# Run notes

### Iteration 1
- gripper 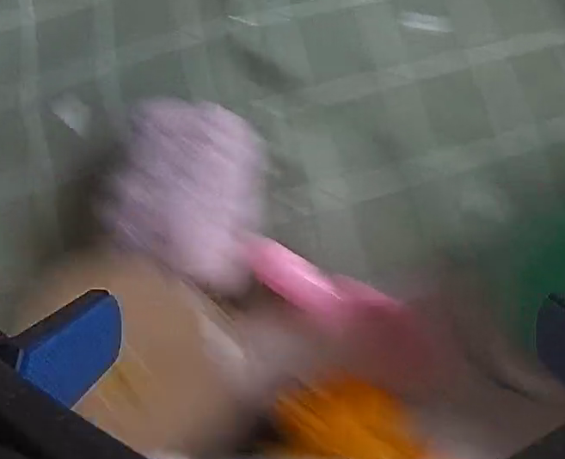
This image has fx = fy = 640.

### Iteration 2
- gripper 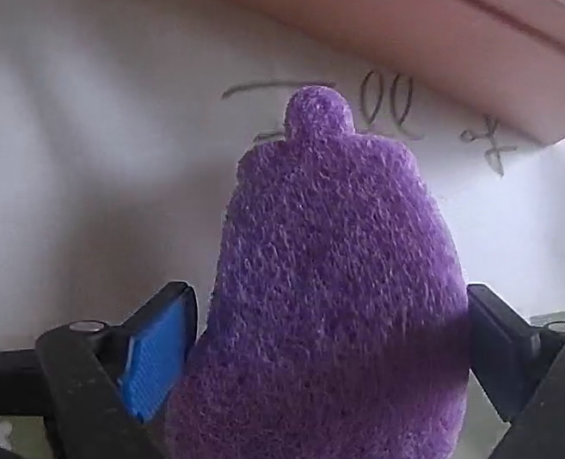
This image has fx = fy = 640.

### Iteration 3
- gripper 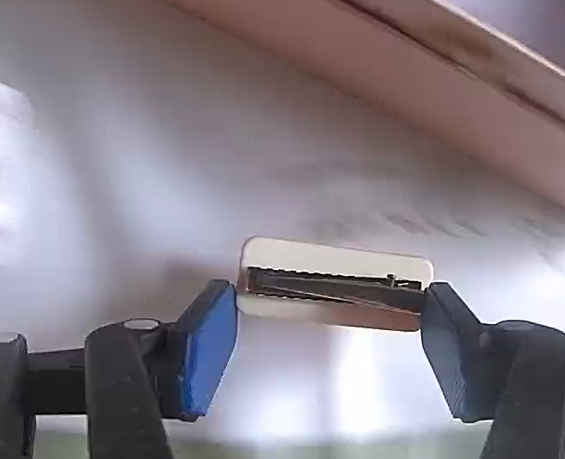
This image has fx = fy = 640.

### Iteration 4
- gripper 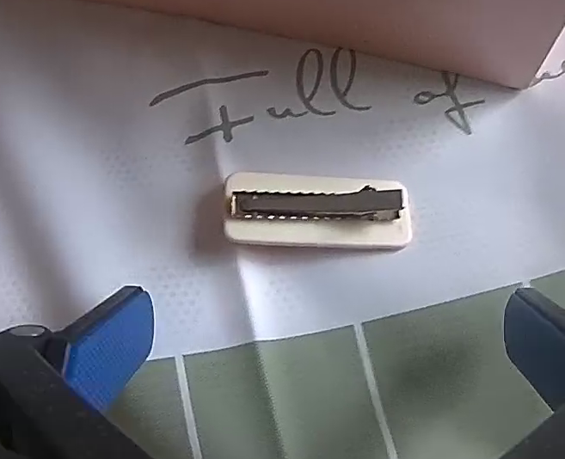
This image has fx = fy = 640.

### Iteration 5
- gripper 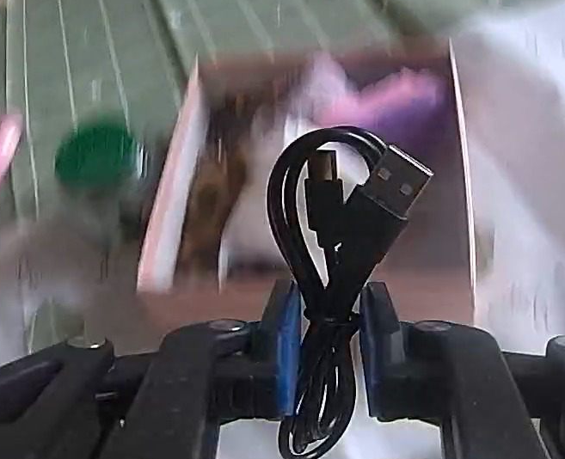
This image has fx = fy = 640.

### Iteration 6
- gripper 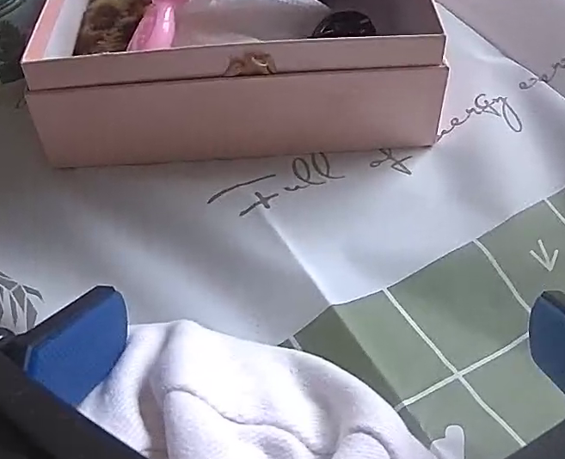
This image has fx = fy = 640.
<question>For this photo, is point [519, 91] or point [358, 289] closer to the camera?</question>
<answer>Point [358, 289].</answer>
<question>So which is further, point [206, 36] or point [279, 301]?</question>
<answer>Point [206, 36].</answer>
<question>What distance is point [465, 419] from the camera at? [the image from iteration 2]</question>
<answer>18.9 cm.</answer>
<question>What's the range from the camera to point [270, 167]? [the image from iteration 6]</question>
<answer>31.6 cm.</answer>
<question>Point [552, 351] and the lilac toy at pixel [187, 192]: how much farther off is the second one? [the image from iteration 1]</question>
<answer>18.1 cm.</answer>
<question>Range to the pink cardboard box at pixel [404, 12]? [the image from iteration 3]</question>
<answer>14.7 cm.</answer>
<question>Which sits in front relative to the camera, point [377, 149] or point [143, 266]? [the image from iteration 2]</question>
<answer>Point [377, 149].</answer>
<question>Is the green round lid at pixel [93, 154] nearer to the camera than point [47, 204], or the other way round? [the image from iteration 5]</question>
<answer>The green round lid at pixel [93, 154].</answer>
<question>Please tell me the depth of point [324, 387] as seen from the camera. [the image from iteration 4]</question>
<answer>16.5 cm.</answer>
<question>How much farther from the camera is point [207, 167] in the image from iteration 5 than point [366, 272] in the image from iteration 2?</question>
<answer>35.7 cm.</answer>
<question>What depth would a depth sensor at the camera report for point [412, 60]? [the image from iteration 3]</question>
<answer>16.5 cm.</answer>
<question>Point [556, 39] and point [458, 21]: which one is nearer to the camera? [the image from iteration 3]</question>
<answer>Point [458, 21].</answer>
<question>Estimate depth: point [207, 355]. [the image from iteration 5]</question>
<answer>8.8 cm.</answer>
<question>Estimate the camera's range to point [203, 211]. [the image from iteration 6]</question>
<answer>30.1 cm.</answer>
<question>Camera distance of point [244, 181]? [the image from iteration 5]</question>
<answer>45.8 cm.</answer>
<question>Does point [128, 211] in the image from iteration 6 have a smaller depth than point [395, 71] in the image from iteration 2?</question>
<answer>No.</answer>
